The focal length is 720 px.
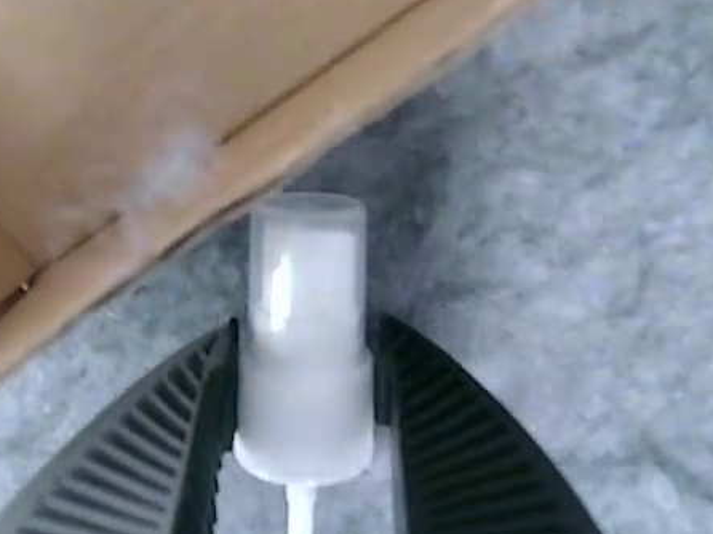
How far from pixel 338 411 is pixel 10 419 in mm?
58

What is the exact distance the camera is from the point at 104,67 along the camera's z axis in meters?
0.10

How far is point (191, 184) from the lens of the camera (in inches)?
4.23

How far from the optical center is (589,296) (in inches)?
4.57

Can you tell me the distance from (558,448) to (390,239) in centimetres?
4.7

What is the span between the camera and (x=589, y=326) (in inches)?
4.64

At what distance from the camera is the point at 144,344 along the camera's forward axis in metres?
0.12

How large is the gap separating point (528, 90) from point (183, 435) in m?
0.07

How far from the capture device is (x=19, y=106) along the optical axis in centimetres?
10.6

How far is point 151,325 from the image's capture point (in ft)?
0.38

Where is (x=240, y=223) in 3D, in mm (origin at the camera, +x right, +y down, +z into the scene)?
(-18, -7, 112)

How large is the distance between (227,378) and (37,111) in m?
0.05

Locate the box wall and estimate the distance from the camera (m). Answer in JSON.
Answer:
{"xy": [63, 71], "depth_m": 0.104}

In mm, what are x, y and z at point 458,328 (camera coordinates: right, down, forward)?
(16, 10, 117)

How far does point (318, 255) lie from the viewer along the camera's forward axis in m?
0.10
